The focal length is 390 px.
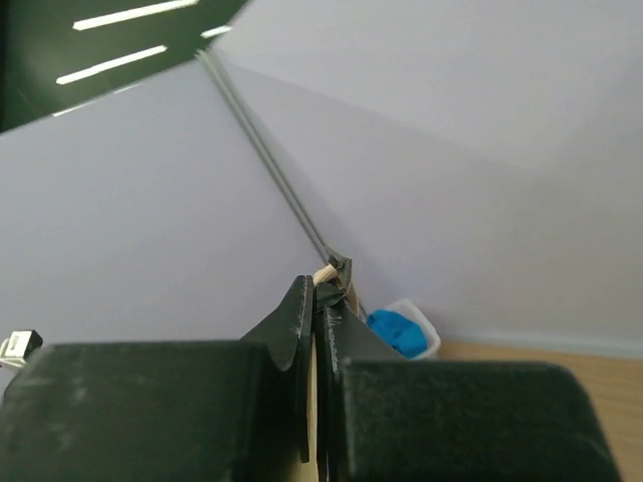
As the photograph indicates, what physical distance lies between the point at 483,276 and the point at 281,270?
52.0 centimetres

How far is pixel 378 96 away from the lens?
778 mm

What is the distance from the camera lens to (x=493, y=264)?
2.731 ft

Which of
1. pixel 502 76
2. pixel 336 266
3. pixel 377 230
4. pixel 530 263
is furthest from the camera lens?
pixel 377 230

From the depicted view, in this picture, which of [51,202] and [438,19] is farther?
[51,202]

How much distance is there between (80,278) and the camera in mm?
803

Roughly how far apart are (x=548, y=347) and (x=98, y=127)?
1094 mm

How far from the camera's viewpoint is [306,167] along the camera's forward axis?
3.356ft

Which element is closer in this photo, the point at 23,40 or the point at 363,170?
the point at 363,170

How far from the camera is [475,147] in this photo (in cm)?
71.2

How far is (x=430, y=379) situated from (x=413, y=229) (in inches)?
35.74

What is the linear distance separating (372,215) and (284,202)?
0.280 metres

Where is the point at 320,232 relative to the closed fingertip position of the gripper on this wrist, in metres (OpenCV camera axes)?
(-0.003, -0.041, 0.995)

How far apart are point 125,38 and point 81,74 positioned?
15.82 inches

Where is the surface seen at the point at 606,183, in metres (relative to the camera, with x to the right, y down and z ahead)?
(0.447, -0.090, 0.614)

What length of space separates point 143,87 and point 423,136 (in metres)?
0.674

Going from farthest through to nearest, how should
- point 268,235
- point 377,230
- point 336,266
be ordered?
point 268,235 > point 377,230 > point 336,266

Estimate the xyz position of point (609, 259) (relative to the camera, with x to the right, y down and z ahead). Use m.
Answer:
(0.498, 0.033, 0.677)

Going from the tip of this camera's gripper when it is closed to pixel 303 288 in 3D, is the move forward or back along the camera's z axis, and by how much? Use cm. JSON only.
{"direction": "back", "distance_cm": 1.9}

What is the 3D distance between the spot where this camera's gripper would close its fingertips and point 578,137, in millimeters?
626

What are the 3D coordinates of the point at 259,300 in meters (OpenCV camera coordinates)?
(-0.167, 0.159, 1.038)

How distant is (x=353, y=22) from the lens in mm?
722

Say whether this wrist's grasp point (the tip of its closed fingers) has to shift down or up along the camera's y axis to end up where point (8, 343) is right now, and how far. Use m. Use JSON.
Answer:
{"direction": "down", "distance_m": 0.116}

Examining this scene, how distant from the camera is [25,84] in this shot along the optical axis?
260.2 centimetres

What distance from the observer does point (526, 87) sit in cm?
60.5

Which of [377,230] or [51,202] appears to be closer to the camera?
[51,202]

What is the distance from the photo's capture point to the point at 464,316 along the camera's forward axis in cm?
97.8
